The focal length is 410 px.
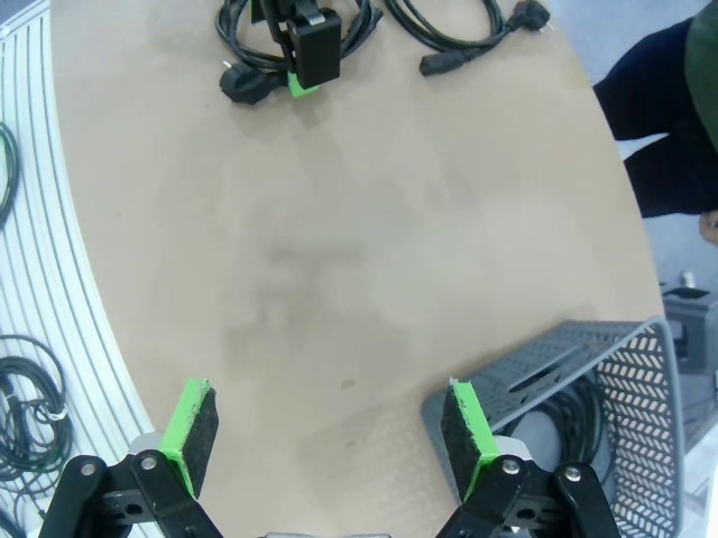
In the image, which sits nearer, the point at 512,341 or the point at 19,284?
the point at 512,341

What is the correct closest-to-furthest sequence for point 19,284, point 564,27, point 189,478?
1. point 189,478
2. point 19,284
3. point 564,27

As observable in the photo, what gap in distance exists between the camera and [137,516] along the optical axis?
0.270ft

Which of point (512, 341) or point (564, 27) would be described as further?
point (564, 27)

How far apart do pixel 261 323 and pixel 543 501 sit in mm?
303

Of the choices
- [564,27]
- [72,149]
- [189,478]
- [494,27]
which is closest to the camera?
[189,478]

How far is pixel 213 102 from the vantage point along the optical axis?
346 mm

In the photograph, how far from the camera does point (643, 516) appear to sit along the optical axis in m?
0.353

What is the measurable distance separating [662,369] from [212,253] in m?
0.426

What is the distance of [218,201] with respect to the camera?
0.347 meters

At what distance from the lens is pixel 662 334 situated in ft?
0.936

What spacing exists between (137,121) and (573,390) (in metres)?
0.530

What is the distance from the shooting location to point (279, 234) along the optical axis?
0.355 meters

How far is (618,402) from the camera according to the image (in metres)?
0.373

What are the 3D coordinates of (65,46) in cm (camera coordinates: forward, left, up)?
(31.7, 33.1, 26.2)

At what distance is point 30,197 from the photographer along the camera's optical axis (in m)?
0.438

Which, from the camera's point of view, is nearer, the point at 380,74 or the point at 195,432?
the point at 195,432

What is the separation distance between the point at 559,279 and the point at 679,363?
4.440ft

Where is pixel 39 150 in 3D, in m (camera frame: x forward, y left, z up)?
(0.439, 0.462, 0.186)

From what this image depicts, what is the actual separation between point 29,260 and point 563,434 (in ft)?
2.369

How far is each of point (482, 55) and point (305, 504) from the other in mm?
506

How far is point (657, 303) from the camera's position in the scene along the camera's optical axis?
1.396 feet

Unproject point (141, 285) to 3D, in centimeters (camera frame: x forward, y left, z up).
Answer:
(33.6, 19.8, -0.6)
